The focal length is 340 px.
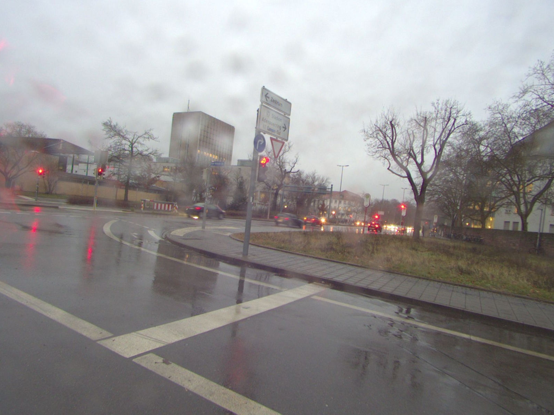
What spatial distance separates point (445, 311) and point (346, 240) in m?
9.57

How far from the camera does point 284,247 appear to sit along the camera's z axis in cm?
1303

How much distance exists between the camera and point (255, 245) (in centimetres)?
1363

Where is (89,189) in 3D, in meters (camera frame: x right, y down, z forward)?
(-32.23, -2.99, 57.33)

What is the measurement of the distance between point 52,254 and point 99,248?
1.91 m

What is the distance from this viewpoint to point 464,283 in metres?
10.0

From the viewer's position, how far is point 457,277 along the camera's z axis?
10832 millimetres

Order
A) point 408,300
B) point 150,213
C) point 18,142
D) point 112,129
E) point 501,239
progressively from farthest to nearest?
1. point 112,129
2. point 501,239
3. point 18,142
4. point 150,213
5. point 408,300

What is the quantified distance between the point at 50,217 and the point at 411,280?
14.8m

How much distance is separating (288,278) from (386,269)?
3806 millimetres

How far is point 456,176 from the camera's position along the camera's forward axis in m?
51.4

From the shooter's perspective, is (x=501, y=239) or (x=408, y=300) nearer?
(x=408, y=300)

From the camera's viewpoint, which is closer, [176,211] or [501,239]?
[176,211]

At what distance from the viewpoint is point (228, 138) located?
11129 mm

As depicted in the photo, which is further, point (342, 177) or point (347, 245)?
point (342, 177)

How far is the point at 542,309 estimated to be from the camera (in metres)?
8.16

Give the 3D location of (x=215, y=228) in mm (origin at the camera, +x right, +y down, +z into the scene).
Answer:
(-3450, 1132, 18821)

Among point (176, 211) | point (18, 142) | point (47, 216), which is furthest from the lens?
point (18, 142)

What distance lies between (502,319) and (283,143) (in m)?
7.77

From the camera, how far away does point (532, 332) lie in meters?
6.69

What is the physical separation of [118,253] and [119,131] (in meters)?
46.9

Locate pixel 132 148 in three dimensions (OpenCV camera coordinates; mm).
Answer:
(-23613, -9282, 54872)

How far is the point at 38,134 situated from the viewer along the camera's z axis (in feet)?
131
